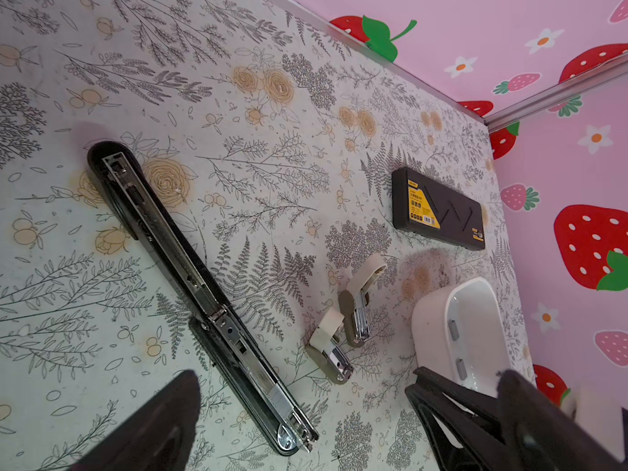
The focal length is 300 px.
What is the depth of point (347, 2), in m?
0.447
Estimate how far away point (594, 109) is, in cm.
69.0
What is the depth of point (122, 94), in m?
0.253
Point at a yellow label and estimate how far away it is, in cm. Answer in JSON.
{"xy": [419, 207], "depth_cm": 46.6}
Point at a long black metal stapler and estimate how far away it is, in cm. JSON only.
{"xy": [220, 331], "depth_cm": 24.0}
